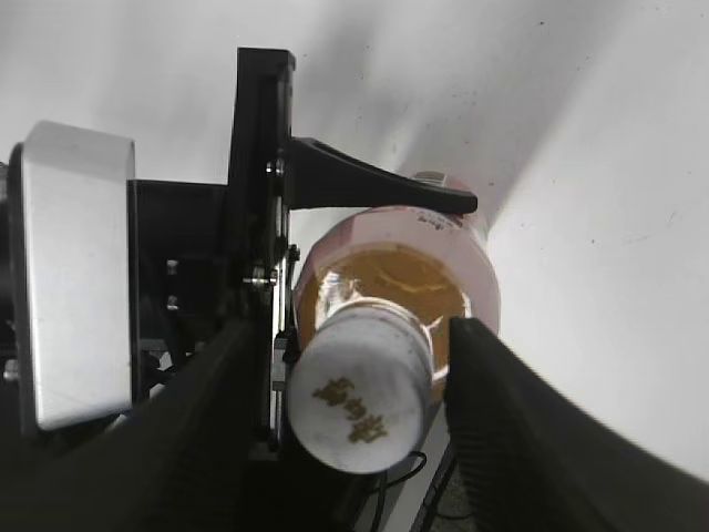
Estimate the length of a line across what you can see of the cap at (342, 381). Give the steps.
True span ≈ 2.8 cm
Edges: (292, 373), (430, 397)
Span in pixels = √((430 - 292)² + (397 - 373)²) = 140 px
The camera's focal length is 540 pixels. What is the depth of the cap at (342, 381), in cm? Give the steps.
Depth = focal length × true span / span in pixels = 540 × 2.8 / 140 = 10.8 cm
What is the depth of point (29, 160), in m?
0.12
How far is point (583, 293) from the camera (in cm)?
31.3
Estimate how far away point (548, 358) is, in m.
0.33
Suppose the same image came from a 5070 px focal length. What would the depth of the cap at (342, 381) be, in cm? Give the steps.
Depth = focal length × true span / span in pixels = 5070 × 2.8 / 140 = 101.4 cm
